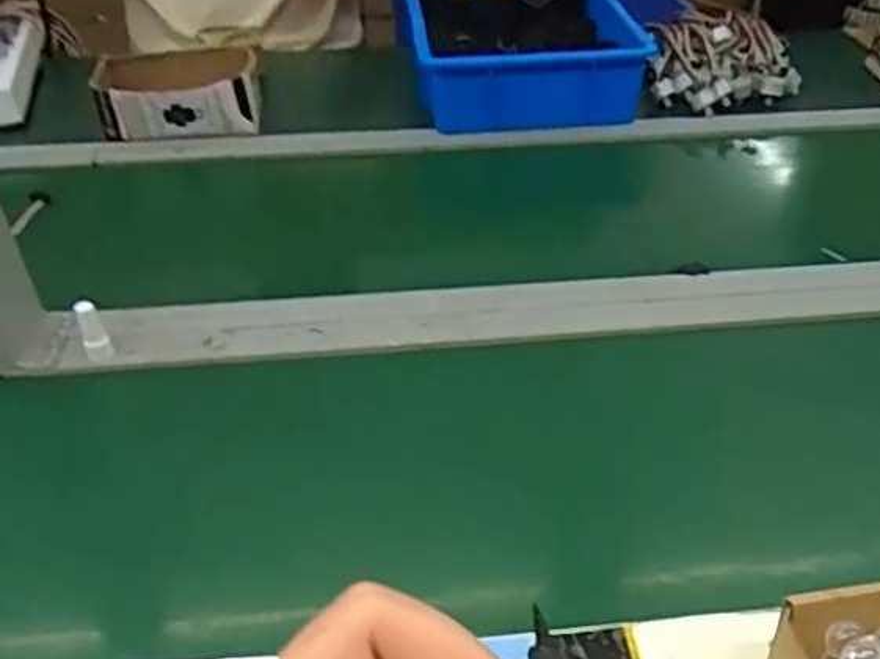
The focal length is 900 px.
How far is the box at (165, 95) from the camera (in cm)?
109.0
